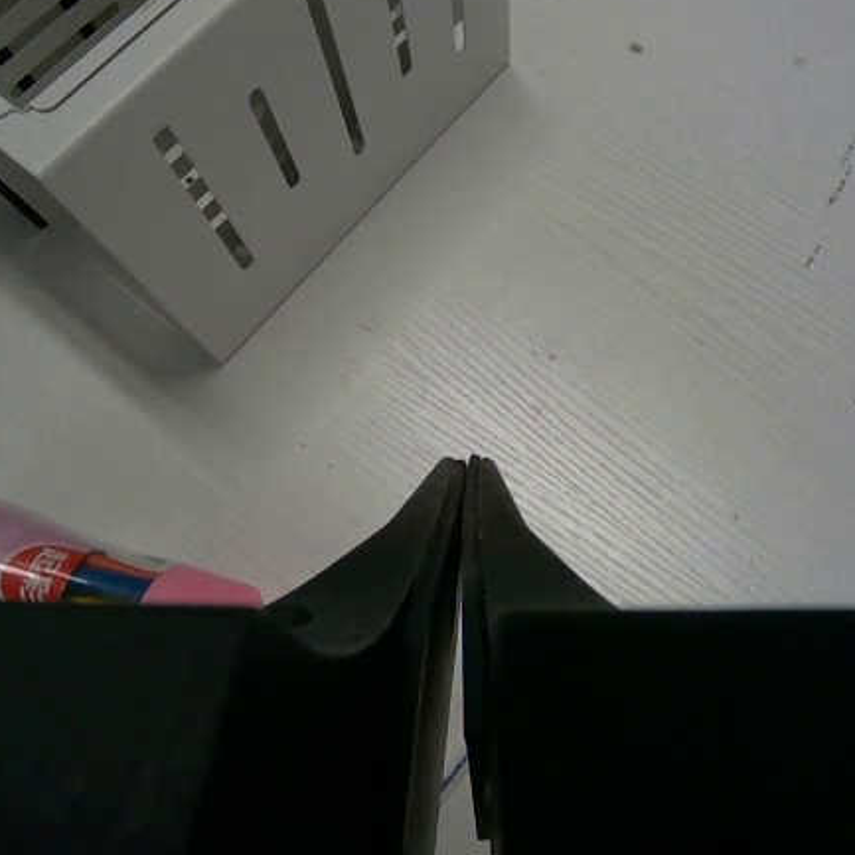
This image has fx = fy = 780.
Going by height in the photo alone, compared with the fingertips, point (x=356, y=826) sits lower.
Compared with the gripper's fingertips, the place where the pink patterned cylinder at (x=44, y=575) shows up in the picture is lower.
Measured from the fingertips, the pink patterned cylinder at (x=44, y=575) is 0.168 metres away.
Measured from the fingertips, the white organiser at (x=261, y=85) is 0.151 metres away.
